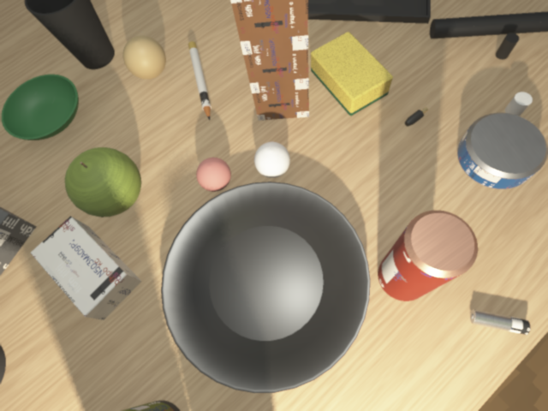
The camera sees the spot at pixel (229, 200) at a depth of 43 cm.
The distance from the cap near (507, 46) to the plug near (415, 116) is 15 cm.
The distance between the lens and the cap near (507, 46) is 47 cm.
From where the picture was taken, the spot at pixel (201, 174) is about 43 cm away.
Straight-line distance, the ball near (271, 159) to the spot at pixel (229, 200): 7 cm.
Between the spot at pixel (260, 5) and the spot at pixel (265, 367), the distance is 34 cm.
